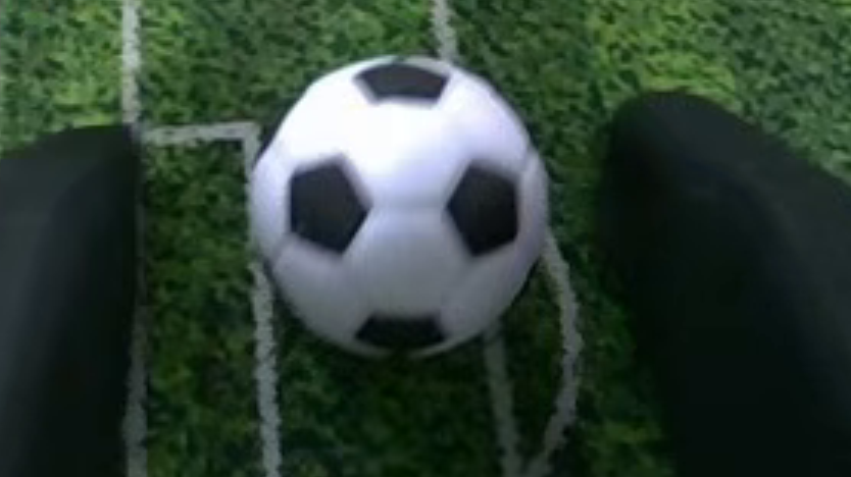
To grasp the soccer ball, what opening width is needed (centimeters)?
2.1 centimetres
